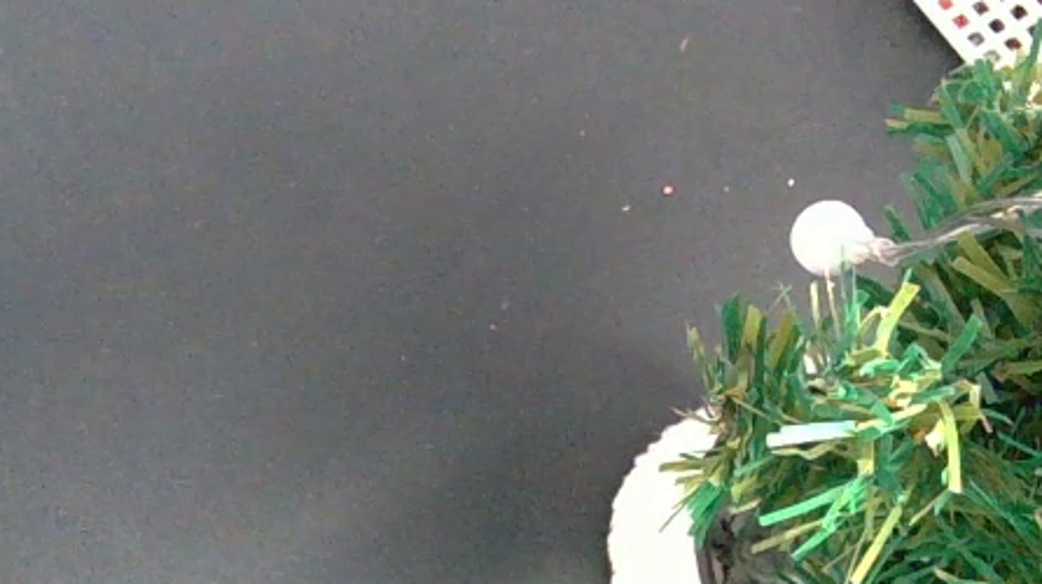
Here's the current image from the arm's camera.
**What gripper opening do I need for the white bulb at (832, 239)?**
0.016 m

